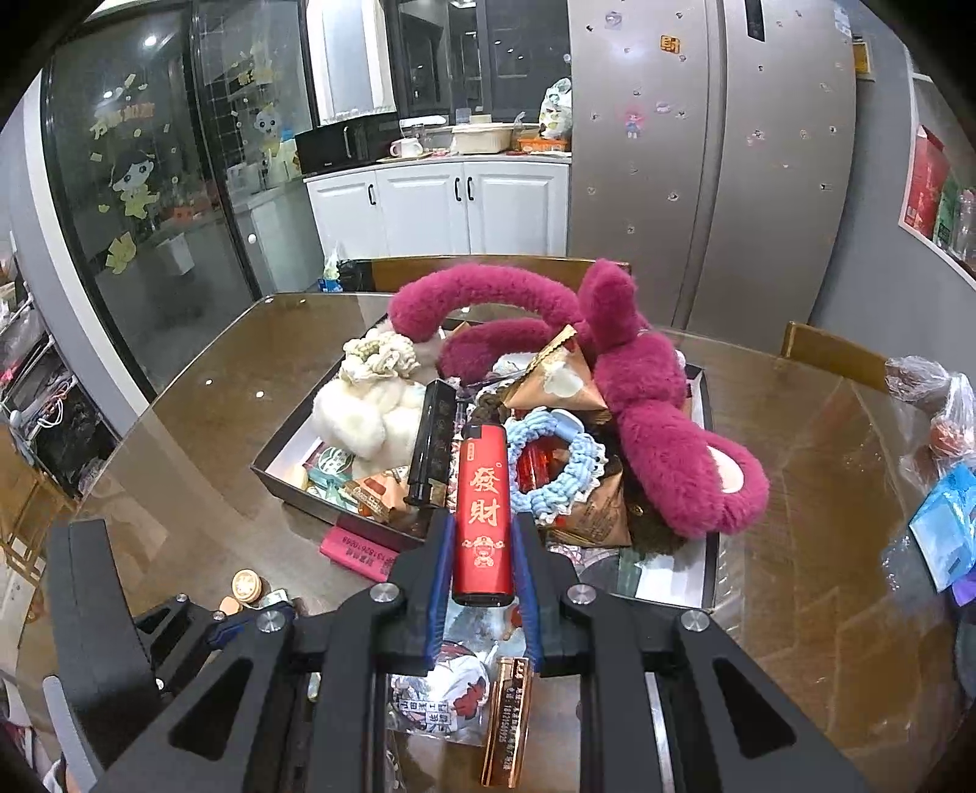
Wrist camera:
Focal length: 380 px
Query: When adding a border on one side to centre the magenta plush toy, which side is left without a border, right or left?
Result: Left.
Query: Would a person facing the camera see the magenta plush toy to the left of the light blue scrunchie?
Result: Yes.
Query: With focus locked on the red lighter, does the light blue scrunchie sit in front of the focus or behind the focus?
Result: Behind the focus.
